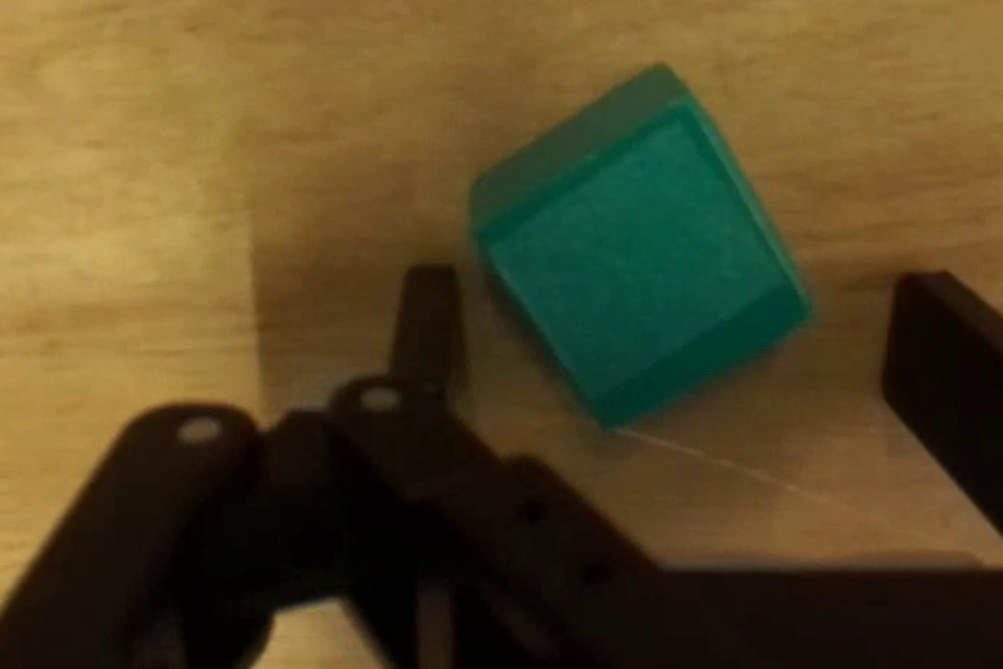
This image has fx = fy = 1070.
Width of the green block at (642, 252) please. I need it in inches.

1.4 in

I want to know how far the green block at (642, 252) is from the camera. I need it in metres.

0.140 m

